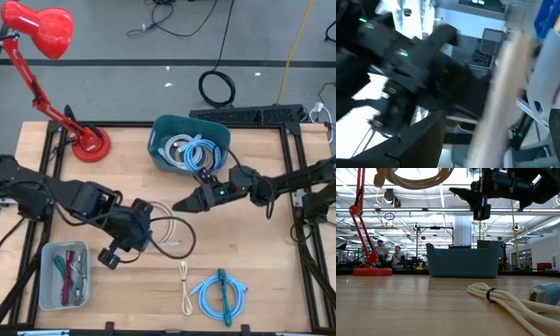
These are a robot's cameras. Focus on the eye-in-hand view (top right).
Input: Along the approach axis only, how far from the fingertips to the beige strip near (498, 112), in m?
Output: Roughly 0.024 m ahead of the tips.
